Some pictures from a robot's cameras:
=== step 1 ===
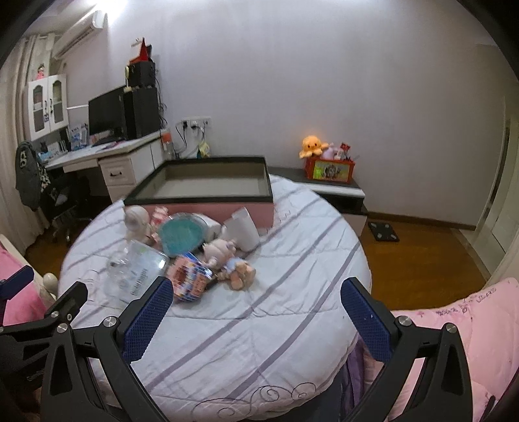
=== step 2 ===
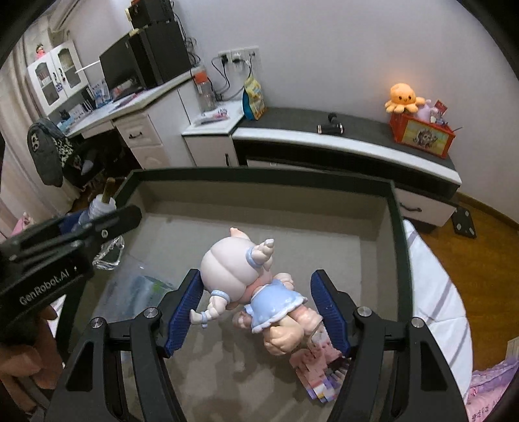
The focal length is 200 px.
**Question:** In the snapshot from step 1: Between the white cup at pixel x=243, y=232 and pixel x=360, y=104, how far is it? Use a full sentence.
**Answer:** A string stretched from pixel x=360, y=104 to the white cup at pixel x=243, y=232 would measure 1493 millimetres.

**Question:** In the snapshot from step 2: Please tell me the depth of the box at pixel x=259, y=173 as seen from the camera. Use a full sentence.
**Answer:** The z-distance from the camera to the box at pixel x=259, y=173 is 178 millimetres.

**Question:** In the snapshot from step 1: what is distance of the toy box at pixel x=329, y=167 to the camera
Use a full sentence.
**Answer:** The distance between the lens and the toy box at pixel x=329, y=167 is 1268 millimetres.

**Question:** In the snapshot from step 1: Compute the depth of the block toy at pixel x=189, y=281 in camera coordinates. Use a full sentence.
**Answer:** The photo places the block toy at pixel x=189, y=281 at a depth of 217 millimetres.

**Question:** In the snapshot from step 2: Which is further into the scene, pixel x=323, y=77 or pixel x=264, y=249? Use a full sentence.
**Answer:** Seen from the camera, of pixel x=323, y=77 and pixel x=264, y=249 the further one is pixel x=323, y=77.

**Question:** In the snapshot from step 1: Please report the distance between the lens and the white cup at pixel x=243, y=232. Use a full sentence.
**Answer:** Along the camera's viewing axis, the white cup at pixel x=243, y=232 is 280 millimetres out.

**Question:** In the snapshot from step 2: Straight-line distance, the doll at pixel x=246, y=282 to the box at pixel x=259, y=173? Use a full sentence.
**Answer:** The distance from the doll at pixel x=246, y=282 to the box at pixel x=259, y=173 is 109 millimetres.

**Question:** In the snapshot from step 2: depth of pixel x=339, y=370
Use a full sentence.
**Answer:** Relative to the camera, pixel x=339, y=370 sits at a depth of 96 millimetres.

